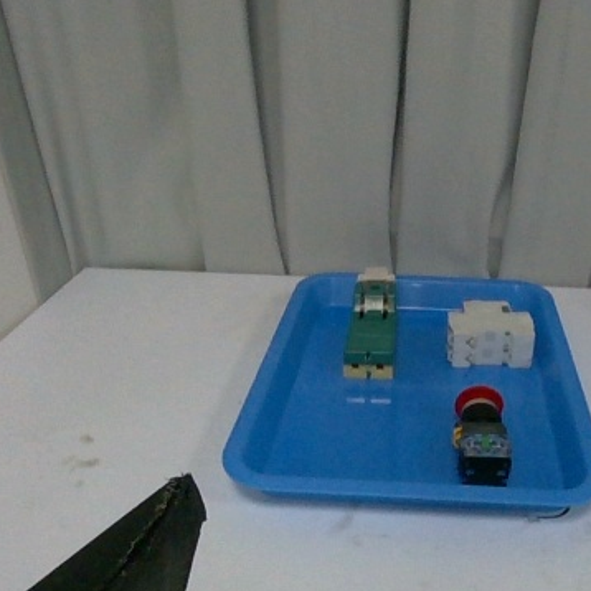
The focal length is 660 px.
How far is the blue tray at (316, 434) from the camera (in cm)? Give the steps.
Physical span ≈ 26.1 cm
Edge pixels: (256, 379), (586, 402)
Apparent span = √((586 − 256)² + (402 − 379)²) = 331 px
Distance from the camera = focal length × physical span ÷ apparent span = 660 × 26.1 ÷ 331 = 52.0 cm
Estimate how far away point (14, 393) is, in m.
0.564
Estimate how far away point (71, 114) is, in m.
0.666
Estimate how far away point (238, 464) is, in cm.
44.1
